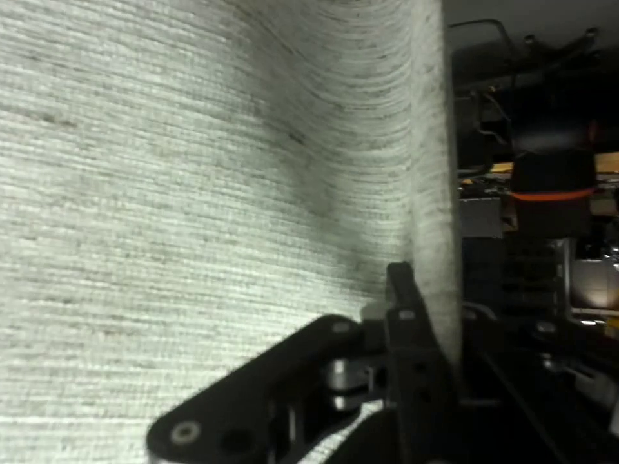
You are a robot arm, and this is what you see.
Which of the point at 236,437 or the point at 449,309 is the shorter distance from the camera?
the point at 236,437
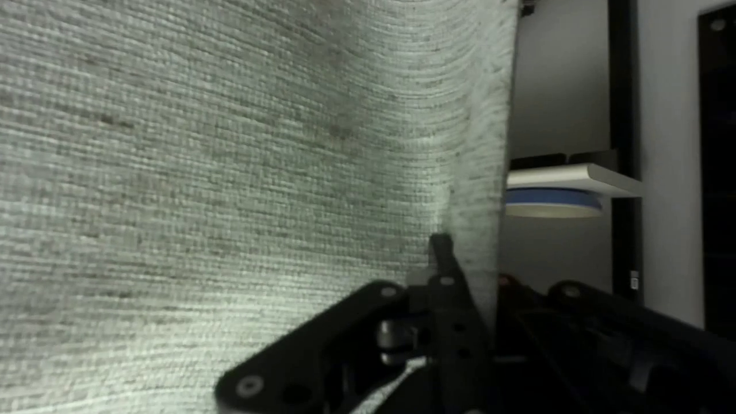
Which of the point at 573,300 or the point at 322,364 is the shorter distance from the camera?
the point at 322,364
